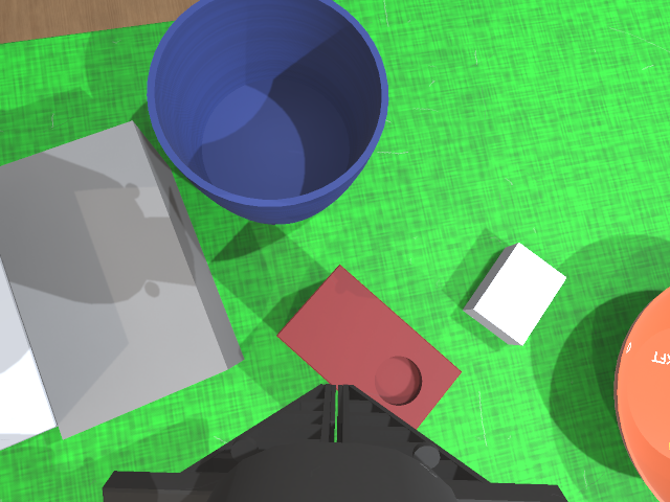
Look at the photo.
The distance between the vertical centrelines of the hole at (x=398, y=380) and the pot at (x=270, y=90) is 140 millimetres.
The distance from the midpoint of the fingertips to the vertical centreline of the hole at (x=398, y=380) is 33 millimetres.
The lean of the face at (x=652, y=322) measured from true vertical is 44°.
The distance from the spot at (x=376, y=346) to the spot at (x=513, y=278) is 97 millimetres.
